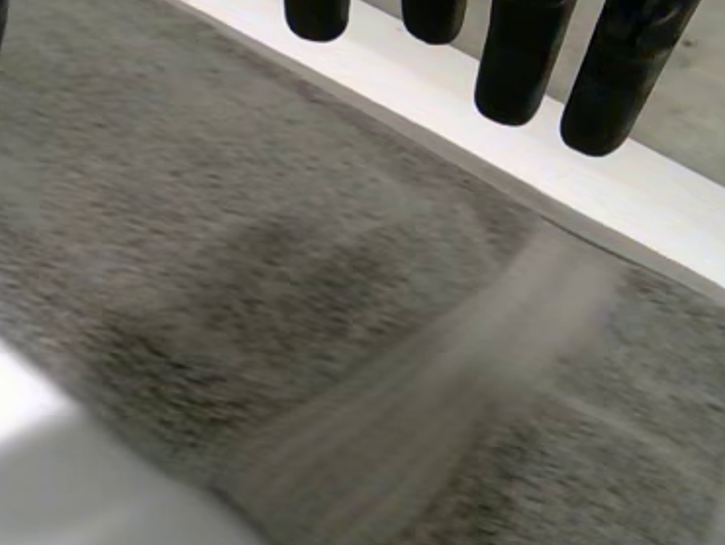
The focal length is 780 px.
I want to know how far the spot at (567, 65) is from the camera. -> 64.9 centimeters.
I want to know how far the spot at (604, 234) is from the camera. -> 45.8 centimeters.
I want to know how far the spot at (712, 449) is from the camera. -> 34.9 centimeters.
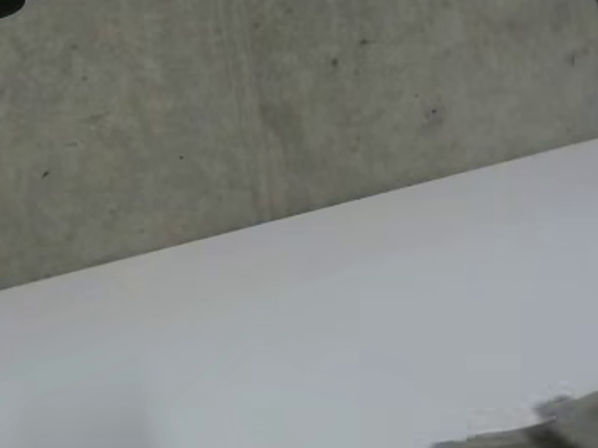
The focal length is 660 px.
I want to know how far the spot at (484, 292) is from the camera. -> 48.8 centimeters.
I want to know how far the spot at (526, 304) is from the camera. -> 46.5 centimeters.
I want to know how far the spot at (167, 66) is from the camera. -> 62.4 centimeters.
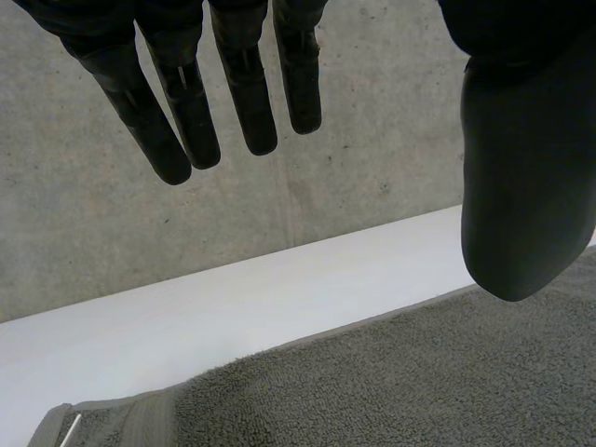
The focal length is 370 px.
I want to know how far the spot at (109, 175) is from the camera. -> 57.0 centimeters.
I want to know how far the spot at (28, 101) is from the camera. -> 51.7 centimeters.
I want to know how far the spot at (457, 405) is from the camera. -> 27.0 centimeters.
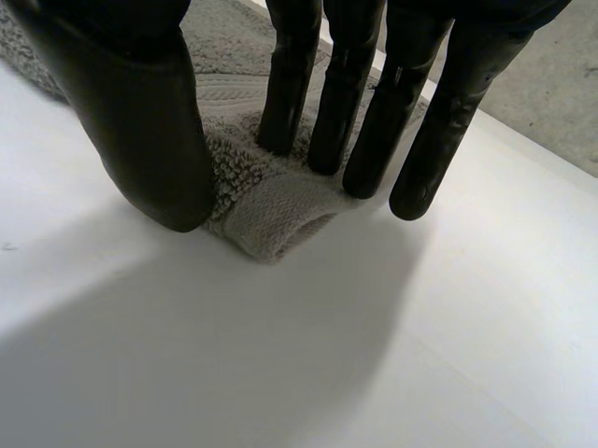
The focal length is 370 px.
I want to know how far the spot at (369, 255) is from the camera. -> 24.2 centimeters.
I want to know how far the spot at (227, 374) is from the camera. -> 16.8 centimeters.
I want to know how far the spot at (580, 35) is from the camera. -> 47.7 centimeters.
